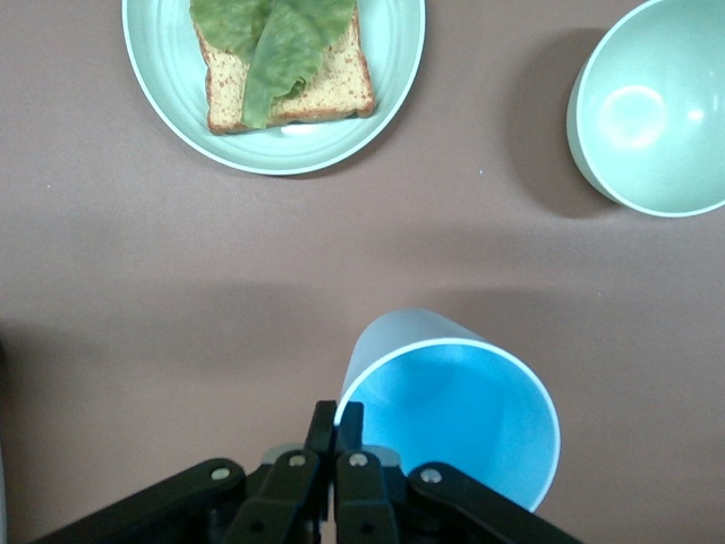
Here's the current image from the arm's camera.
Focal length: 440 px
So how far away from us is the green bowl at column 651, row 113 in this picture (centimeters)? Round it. 32 cm
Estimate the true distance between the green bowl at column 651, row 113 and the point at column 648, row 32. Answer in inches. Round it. 2 in
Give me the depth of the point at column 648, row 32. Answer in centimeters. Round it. 29 cm
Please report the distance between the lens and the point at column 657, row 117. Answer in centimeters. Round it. 32 cm
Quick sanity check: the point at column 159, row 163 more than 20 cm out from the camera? yes
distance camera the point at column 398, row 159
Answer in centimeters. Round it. 33 cm
